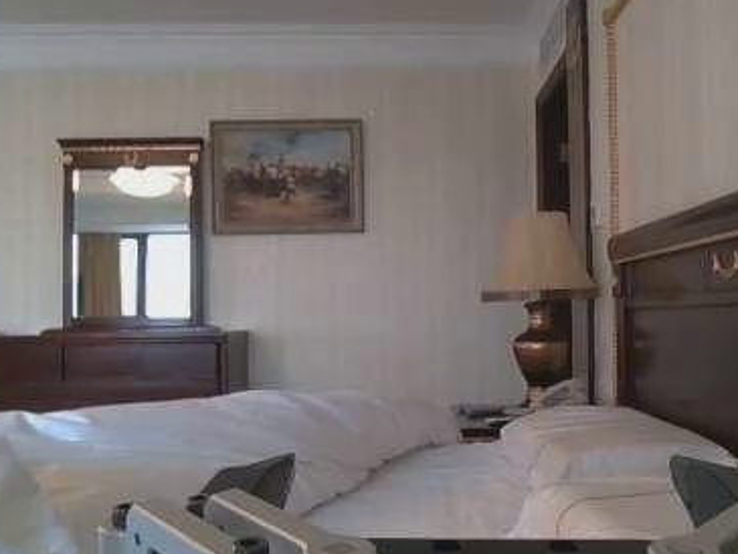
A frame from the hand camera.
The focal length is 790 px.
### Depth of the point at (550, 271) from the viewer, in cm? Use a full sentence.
Looking through the camera, the point at (550, 271) is about 272.8 centimeters away.

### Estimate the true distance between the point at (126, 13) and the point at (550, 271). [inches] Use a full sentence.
The actual distance between the point at (126, 13) and the point at (550, 271) is close to 101.4 inches.

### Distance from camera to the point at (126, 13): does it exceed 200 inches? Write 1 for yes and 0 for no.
0

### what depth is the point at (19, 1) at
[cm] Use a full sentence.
From the lens, the point at (19, 1) is about 388.1 centimeters away.

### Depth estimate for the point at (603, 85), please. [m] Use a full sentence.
The z-distance from the camera to the point at (603, 85) is 2.733 meters.

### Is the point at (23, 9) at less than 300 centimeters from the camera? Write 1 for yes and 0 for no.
0

